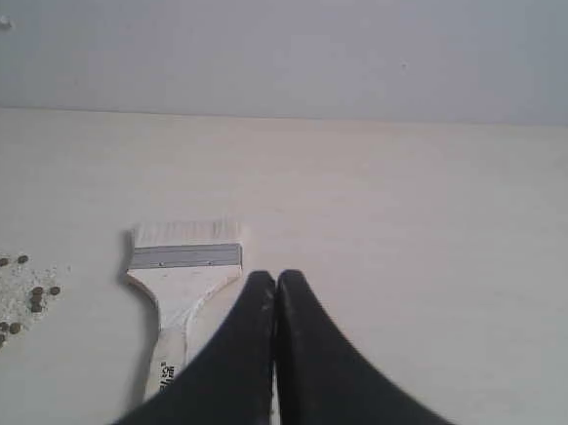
How far do the arm's fingertips sit from the brush at x=182, y=261? Report lengths in cm. A rough figure will do. roughly 31 cm
